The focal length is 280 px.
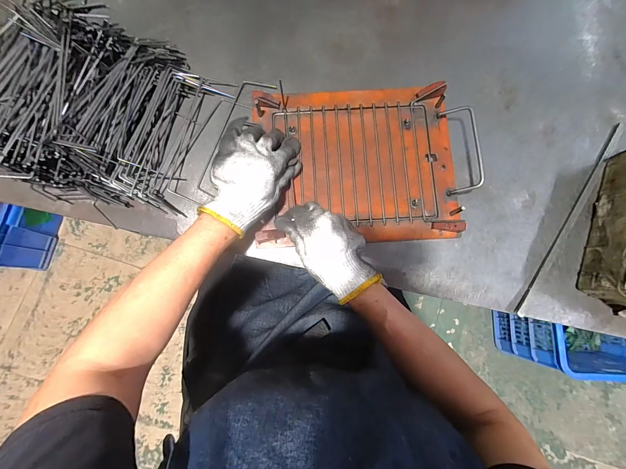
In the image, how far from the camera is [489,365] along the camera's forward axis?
1.06m

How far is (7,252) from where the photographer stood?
97.7 centimetres

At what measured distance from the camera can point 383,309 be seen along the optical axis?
0.33 m

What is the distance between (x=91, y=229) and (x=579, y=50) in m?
1.55

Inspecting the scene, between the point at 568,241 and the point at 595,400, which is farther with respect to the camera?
the point at 595,400

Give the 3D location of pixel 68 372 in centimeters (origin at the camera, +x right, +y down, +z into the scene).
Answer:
(-19.9, 11.2, 23.0)

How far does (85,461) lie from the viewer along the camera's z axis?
18.3 cm

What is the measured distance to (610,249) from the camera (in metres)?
0.39

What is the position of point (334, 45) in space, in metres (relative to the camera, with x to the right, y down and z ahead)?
(0.037, -0.330, 0.494)

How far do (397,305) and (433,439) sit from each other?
0.14 m

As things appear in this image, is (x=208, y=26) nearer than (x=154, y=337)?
No

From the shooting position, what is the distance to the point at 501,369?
105.5 cm

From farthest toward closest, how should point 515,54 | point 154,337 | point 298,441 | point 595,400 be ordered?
point 595,400 > point 515,54 > point 154,337 > point 298,441

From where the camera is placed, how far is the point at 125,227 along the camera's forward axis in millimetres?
450

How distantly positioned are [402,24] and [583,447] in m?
1.46

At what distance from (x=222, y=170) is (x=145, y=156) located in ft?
0.56

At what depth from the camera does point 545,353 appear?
0.86 m

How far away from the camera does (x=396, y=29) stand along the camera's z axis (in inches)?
19.38

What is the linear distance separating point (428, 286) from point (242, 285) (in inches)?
13.72

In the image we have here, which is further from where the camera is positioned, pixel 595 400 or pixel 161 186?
pixel 595 400

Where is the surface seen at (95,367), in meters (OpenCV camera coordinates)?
(-0.183, 0.112, 0.238)

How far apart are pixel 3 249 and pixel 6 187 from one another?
0.80m

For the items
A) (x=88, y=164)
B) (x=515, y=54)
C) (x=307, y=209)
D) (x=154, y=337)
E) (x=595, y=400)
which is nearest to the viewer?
(x=154, y=337)
